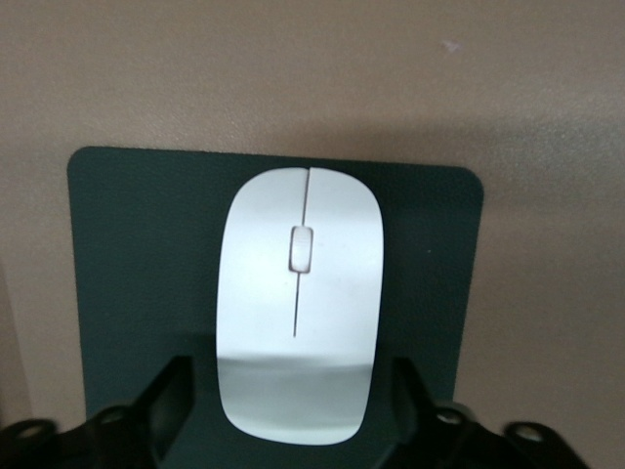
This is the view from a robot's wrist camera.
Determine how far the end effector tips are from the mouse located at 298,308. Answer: The mouse located at 298,308 is 2 in away.
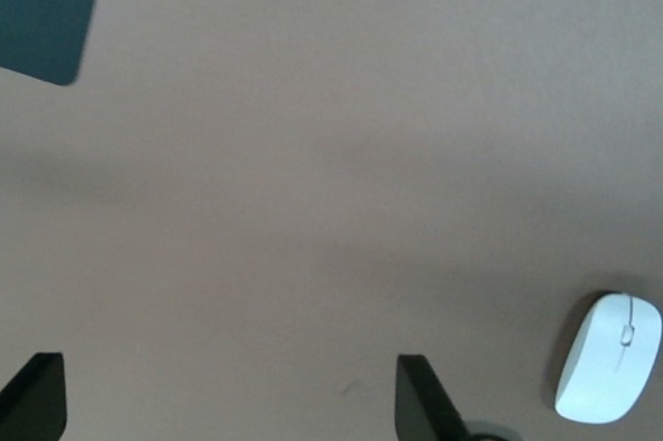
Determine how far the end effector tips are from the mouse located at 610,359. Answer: The mouse located at 610,359 is 15 in away.
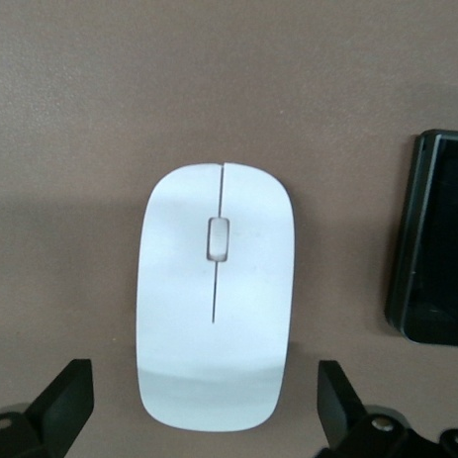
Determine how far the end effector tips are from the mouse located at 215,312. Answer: The mouse located at 215,312 is 2 in away.
